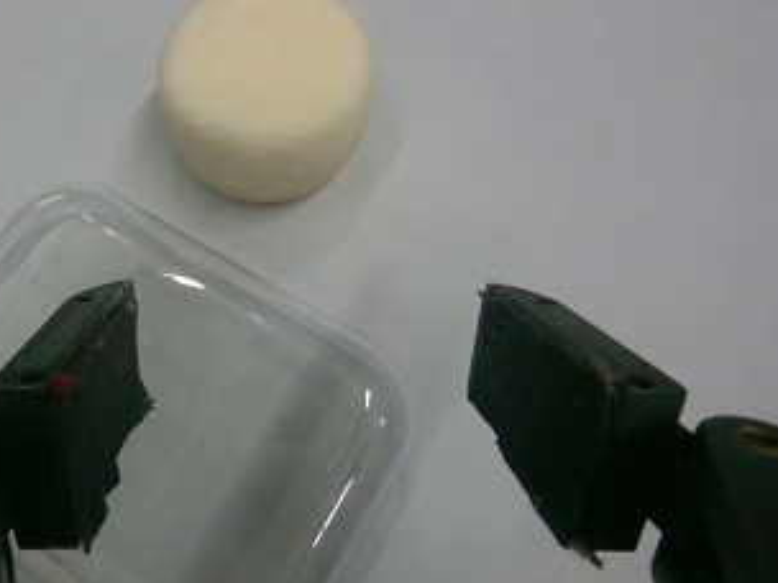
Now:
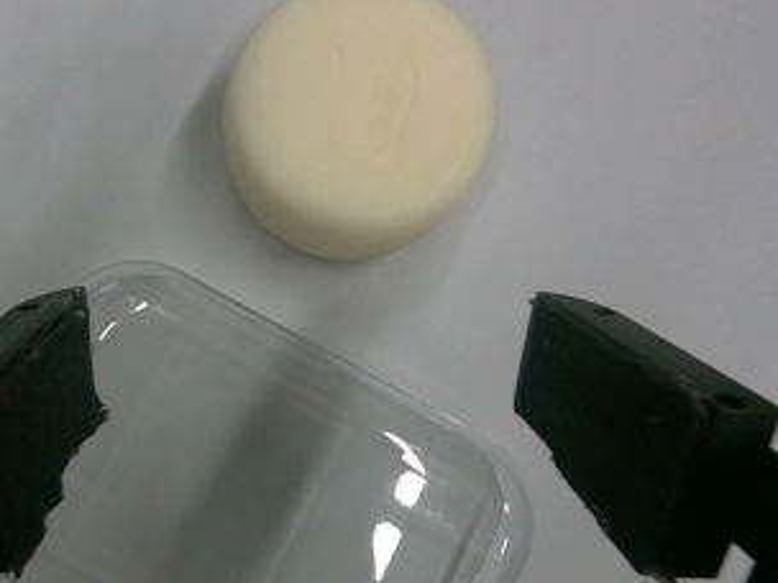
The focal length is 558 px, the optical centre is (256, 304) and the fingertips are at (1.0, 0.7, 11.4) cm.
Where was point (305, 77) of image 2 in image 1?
[218, 40]
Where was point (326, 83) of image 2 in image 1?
[233, 43]
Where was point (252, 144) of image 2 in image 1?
[175, 91]
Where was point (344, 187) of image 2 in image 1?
[242, 110]
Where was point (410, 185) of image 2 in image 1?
[297, 109]
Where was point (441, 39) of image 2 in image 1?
[327, 14]
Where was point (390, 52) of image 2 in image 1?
[285, 23]
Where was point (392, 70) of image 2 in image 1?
[286, 34]
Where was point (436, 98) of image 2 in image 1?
[321, 52]
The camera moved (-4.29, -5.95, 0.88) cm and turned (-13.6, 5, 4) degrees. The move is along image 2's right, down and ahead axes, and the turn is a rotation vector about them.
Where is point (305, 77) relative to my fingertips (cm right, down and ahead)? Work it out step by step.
In image 1: (218, 40)
Lens distortion: small
With the camera's turn undone = (218, 40) rotated by (13.6, -5, -4) degrees = (131, -145)
Shift in y = -145 - 77 = -222 px
Pixels from centre = -145 - 304 = -449 px
Depth = (focal length × move down - pixels from centre × move ahead) / shift = (558 × (-5.95) - (-449) × 0.88) / (-222) = (-3320.1 - (-395.12)) / (-222) = -2924.98 / (-222) = 13.2 cm
Right of the camera = (x - centre x) × depth / focal length = (305 - 256) × 13.2 / 558 = 1.2 cm
Down from the camera = (y - centre y) × depth / focal length = (77 - 304) × 13.2 / 558 = -5.4 cm
From the fingertips = (right, down, depth) - fingertips = (1.2, -5.4, 13.2) - (1.0, 0.7, 11.4) = (0.2, -6.1, 1.8) cm
Would closing now pinch that exact spot? no
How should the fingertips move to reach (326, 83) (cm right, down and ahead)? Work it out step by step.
In image 1: (233, 43)
Lens distortion: small
With the camera's turn undone = (233, 43) rotated by (13.6, -5, -4) degrees = (150, -142)
Shift in y = -142 - 83 = -225 px
Pixels from centre = -142 - 304 = -446 px
Depth = (focal length × move down - pixels from centre × move ahead) / shift = (558 × (-5.95) - (-446) × 0.88) / (-225) = (-3320.1 - (-392.48)) / (-225) = -2927.62 / (-225) = 13.0 cm
Right of the camera = (x - centre x) × depth / focal length = (326 - 256) × 13.0 / 558 = 1.6 cm
Down from the camera = (y - centre y) × depth / focal length = (83 - 304) × 13.0 / 558 = -5.1 cm
From the fingertips = (right, down, depth) - fingertips = (1.6, -5.1, 13.0) - (1.0, 0.7, 11.4) = (0.6, -5.8, 1.6) cm
Would closing now pinch that exact spot? no
